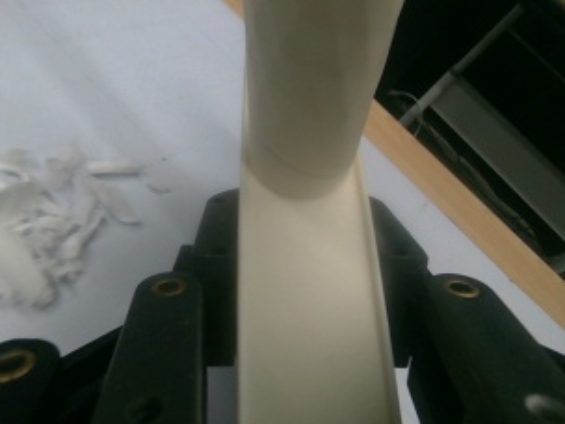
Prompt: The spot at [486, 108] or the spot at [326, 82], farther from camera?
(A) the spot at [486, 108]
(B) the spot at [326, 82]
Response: (A)

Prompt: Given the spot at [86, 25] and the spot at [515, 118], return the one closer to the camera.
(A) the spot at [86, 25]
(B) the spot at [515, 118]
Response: (A)

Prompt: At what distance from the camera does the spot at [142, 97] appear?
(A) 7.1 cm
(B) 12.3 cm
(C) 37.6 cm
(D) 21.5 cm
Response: (D)

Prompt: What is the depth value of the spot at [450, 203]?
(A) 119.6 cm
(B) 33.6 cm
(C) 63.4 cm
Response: (B)

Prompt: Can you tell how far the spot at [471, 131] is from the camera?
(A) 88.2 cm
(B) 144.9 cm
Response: (B)

